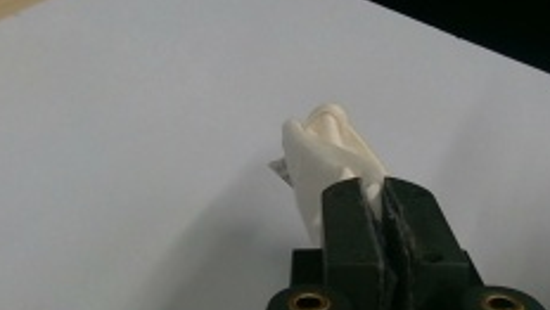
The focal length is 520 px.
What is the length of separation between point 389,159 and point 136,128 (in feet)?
0.471

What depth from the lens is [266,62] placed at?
352 mm

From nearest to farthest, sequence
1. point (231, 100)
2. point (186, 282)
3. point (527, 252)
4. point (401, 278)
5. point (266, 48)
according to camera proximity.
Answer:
point (401, 278), point (186, 282), point (527, 252), point (231, 100), point (266, 48)

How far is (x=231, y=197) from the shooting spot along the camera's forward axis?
26.4cm

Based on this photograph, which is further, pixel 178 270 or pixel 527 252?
pixel 527 252

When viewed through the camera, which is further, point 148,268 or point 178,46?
point 178,46

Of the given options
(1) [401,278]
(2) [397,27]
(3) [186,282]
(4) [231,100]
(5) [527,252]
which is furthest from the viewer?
(2) [397,27]

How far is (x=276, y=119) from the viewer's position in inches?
12.24

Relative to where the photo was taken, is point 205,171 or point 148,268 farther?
point 205,171

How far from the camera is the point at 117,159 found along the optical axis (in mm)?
274

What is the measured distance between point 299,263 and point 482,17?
68.5 cm

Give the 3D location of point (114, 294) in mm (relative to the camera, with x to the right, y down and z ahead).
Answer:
(-66, 59, 219)

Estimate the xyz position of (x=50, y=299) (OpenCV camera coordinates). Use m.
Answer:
(-0.090, 0.059, 0.215)

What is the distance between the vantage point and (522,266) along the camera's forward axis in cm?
25.2

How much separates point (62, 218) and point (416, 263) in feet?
0.674

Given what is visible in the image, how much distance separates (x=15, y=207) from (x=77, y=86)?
91 mm

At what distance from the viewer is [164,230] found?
245 millimetres

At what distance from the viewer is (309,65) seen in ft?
1.171

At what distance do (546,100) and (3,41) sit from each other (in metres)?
0.366

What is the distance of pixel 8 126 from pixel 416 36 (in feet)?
0.947

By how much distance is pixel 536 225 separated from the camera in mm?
273

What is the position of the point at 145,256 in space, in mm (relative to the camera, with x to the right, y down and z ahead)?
(-57, 46, 234)

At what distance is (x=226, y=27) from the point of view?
14.80 inches
